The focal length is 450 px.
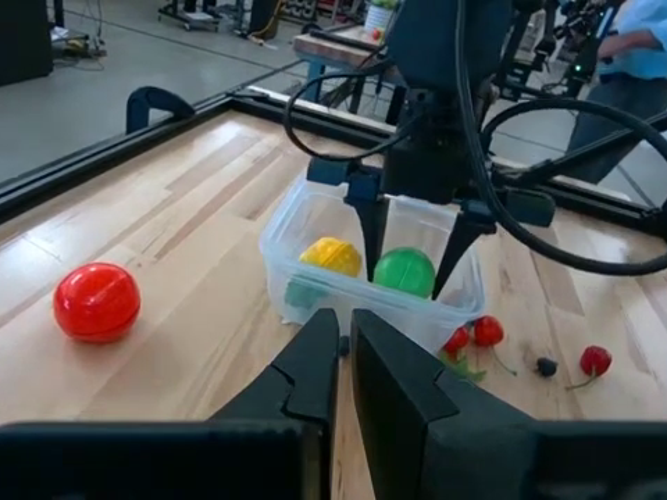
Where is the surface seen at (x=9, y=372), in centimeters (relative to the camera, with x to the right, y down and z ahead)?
(-19.9, 7.5, 26.2)

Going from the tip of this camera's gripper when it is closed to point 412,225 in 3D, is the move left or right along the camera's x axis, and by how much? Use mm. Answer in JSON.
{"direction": "right", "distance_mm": 69}

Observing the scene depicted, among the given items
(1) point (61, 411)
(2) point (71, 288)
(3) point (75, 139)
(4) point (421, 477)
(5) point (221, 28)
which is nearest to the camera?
(4) point (421, 477)

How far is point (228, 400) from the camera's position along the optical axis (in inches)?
11.19

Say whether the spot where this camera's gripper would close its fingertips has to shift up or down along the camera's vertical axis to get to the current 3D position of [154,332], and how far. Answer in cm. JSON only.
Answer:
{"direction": "down", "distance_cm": 4.0}

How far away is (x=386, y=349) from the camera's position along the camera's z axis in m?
0.082

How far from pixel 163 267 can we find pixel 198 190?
15.2cm

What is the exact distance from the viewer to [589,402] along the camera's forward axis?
35.9 centimetres

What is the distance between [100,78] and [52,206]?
3.679 metres

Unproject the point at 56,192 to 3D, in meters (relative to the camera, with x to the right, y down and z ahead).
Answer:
(-0.277, -0.058, 0.434)

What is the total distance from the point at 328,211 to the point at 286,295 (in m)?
0.191

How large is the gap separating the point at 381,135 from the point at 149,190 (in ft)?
1.452

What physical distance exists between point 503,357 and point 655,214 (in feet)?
1.557

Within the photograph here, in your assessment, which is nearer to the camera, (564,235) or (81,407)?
(81,407)

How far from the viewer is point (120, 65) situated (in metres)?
3.741

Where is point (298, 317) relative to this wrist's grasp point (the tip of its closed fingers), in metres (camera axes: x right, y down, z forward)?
(-0.033, 0.032, 0.241)

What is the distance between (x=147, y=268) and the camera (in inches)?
14.75

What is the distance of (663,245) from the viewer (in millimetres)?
667

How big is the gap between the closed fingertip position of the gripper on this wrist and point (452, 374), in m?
0.040

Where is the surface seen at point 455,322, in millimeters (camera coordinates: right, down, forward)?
(82, 50, 311)

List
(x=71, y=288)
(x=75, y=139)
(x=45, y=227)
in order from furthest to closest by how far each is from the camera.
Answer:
(x=75, y=139)
(x=45, y=227)
(x=71, y=288)

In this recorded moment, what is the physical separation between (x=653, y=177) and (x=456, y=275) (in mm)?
3676

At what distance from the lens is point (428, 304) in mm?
310

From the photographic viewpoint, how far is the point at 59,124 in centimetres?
266.5

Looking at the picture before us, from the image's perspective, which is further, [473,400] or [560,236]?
[560,236]

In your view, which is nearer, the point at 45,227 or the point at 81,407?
the point at 81,407

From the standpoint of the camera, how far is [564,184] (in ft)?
2.421
